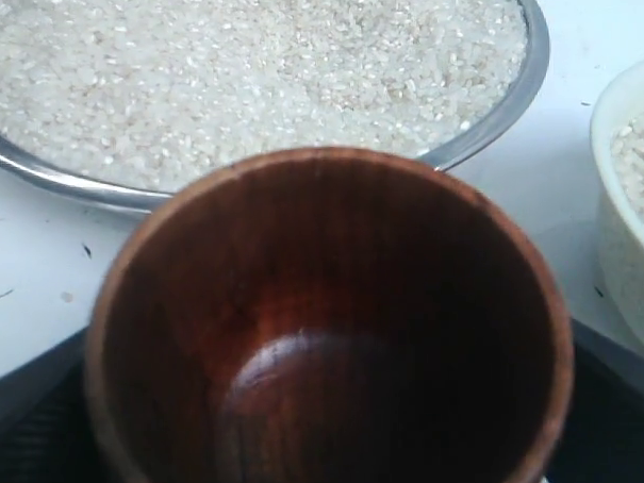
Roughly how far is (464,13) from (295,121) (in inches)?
3.91

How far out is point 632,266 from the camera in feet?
0.451

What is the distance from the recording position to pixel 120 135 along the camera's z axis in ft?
0.557

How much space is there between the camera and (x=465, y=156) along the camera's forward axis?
16.1 cm

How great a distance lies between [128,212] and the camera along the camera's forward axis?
0.488 ft

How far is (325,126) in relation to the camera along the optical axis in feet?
0.582

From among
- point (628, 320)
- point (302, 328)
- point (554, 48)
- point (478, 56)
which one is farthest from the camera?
point (554, 48)

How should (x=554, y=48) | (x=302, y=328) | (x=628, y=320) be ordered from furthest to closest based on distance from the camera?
(x=554, y=48) > (x=628, y=320) > (x=302, y=328)

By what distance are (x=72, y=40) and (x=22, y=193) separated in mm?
60

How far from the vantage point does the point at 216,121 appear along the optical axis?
7.01 inches

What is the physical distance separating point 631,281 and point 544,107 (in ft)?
0.391

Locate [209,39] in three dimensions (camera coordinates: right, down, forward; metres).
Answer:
(-0.045, -0.080, 0.206)

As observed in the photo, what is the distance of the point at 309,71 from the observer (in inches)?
8.12

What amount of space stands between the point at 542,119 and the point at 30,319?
214mm

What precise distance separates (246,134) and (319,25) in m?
0.085

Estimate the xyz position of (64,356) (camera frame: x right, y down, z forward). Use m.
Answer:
(-0.040, 0.018, 0.082)

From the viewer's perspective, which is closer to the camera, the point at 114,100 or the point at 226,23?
the point at 114,100

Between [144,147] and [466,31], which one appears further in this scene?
[466,31]

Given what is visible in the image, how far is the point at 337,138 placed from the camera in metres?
0.170

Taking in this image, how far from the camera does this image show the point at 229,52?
204mm

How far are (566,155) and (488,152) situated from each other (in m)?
0.032

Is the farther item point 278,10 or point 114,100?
point 278,10

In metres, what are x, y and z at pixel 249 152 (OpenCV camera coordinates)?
(-0.023, -0.029, 0.169)
